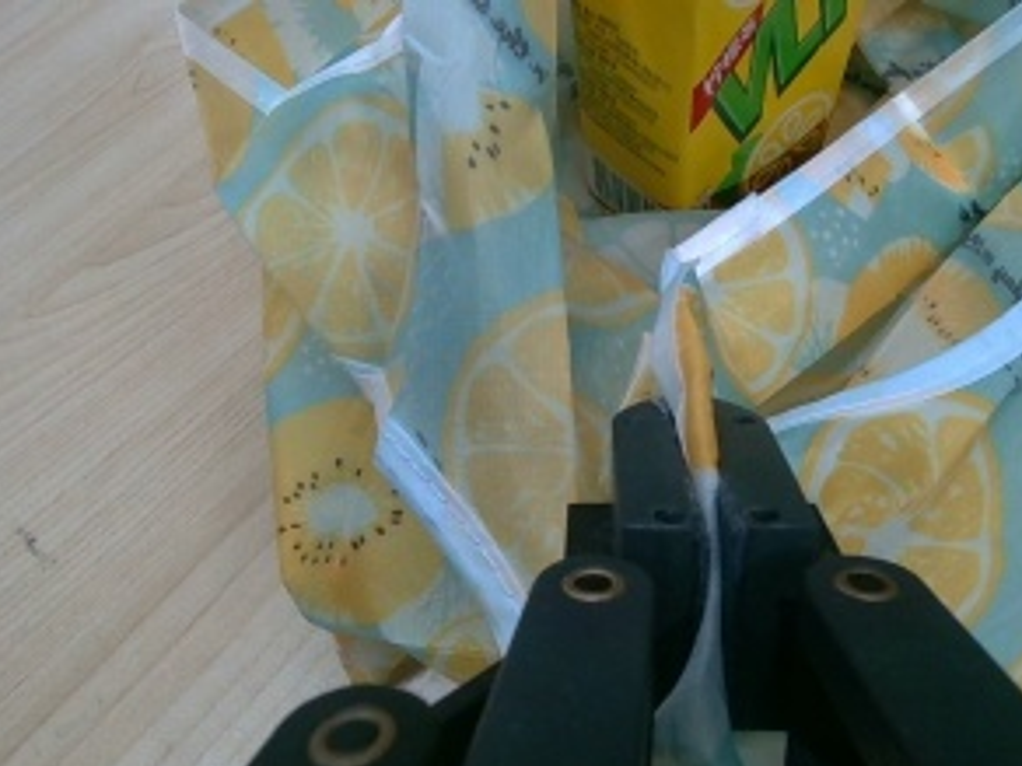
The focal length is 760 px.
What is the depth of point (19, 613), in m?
0.196
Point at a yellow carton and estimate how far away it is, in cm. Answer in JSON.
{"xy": [708, 75], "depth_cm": 16.5}
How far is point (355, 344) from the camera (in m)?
0.169
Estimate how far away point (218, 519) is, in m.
0.203
